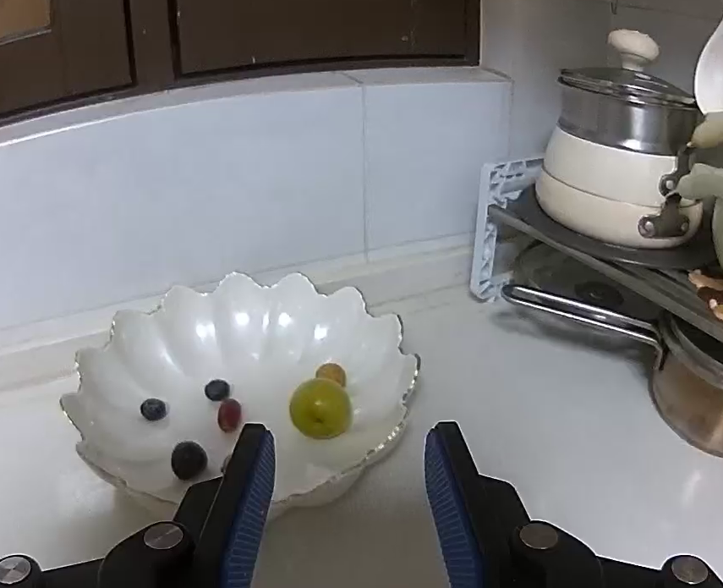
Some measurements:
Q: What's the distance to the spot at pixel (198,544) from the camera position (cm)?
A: 7.7 cm.
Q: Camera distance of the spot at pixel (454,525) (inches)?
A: 3.5 in.
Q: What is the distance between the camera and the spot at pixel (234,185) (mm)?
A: 483 mm.
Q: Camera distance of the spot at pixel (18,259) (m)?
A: 0.423 m.
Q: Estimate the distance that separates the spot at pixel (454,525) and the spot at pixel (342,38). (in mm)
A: 535 mm.
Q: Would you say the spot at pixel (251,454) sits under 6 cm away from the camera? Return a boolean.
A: False
